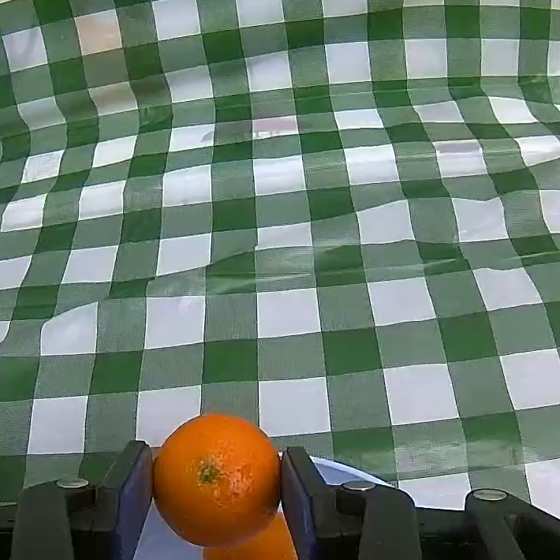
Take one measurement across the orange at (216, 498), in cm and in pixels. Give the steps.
Physical span: about 3.2 cm
Edge pixels: (213, 414), (218, 545)
Span in pixels = sqrt((218 - 213)^2 + (545 - 414)^2) = 131 px
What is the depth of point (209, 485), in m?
0.128
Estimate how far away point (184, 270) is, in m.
0.346
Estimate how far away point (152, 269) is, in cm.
35.4
